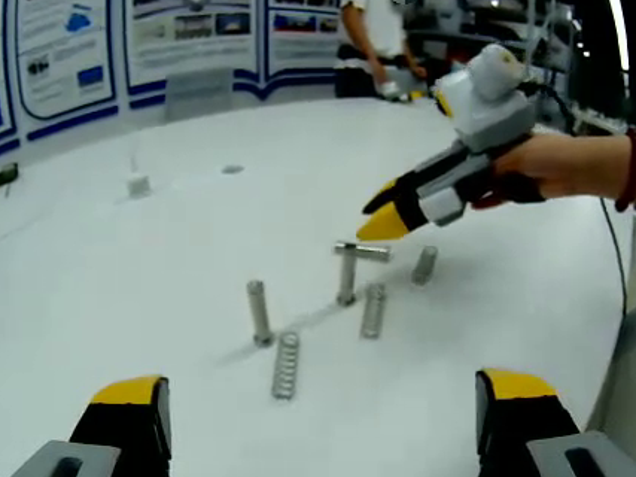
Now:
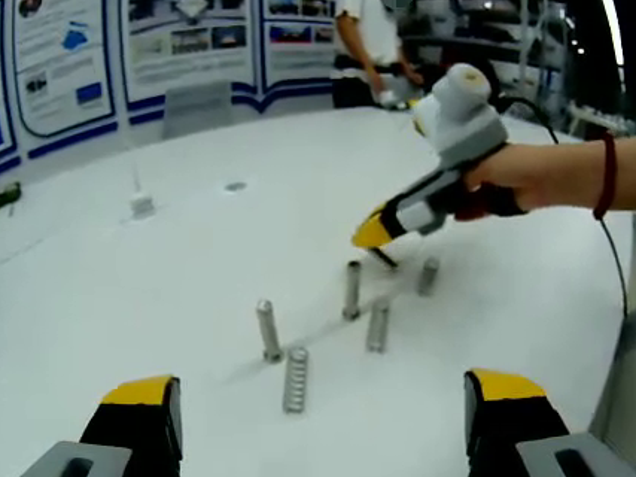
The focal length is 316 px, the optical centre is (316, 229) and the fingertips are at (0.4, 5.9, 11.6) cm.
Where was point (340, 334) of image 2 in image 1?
[334, 320]
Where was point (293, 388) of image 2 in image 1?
[284, 374]
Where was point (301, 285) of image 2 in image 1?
[295, 268]
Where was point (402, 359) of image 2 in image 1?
[398, 348]
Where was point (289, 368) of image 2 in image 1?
[280, 353]
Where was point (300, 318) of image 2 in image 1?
[292, 301]
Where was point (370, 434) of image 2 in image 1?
[362, 425]
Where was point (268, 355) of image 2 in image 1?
[258, 338]
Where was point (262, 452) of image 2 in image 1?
[250, 439]
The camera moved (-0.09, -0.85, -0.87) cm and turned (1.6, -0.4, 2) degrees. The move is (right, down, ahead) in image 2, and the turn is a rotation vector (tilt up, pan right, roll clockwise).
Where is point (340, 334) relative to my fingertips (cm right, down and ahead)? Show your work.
Match in image 1: (334, 320)
Lens distortion: small
Without the rotation = (334, 320) rotated by (-1.6, 0.4, -2) degrees = (340, 329)
Shift in y = 329 - 334 = -5 px, too small to triangulate
Depth ≈ 26.3 cm
Right of the camera ≈ 2.1 cm
Down from the camera ≈ 9.1 cm
From the fingertips = (right, down, depth) - fingertips = (2.1, 9.1, 26.3) - (0.4, 5.9, 11.6) = (1.7, 3.2, 14.7) cm
Between the fingers? no
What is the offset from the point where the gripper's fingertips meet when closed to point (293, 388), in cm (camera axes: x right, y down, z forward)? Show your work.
Match in image 1: (284, 374)
Lens distortion: too large to triangulate
Depth ≈ 21.3 cm
Right of the camera ≈ -1.6 cm
Down from the camera ≈ 11.8 cm
From the fingertips = (right, down, depth) - fingertips = (-1.6, 11.8, 21.3) - (0.4, 5.9, 11.6) = (-2.0, 5.9, 9.7) cm
Between the fingers? no
